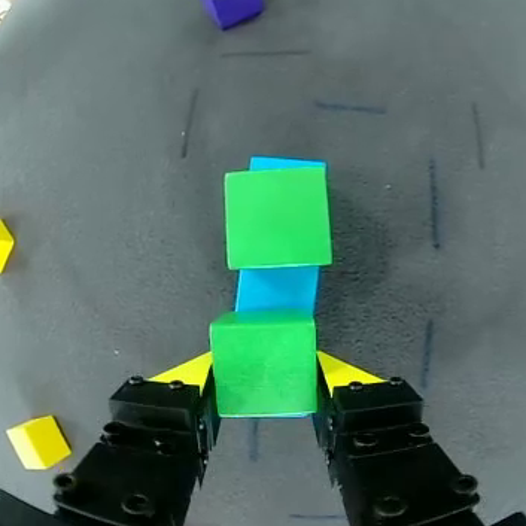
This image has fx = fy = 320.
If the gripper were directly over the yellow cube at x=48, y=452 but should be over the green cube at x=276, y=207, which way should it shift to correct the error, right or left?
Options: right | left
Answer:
right
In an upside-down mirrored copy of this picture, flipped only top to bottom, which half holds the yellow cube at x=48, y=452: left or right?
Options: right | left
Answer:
left
